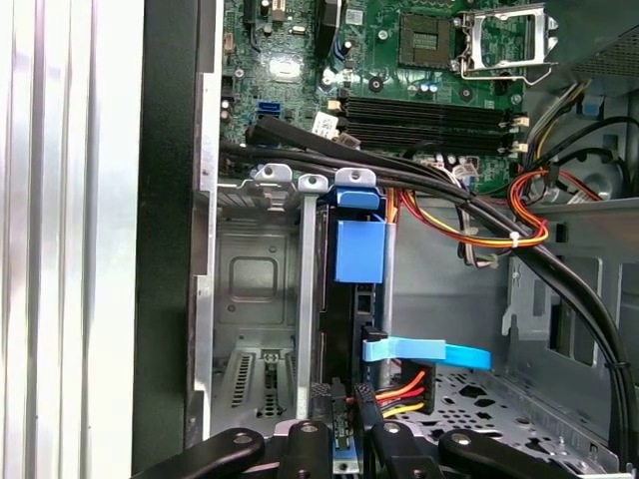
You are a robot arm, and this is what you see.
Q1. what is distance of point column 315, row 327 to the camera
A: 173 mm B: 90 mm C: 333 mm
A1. A

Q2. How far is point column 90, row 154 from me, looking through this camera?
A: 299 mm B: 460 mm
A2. A

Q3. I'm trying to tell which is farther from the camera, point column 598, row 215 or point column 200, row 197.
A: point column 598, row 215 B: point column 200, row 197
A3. A

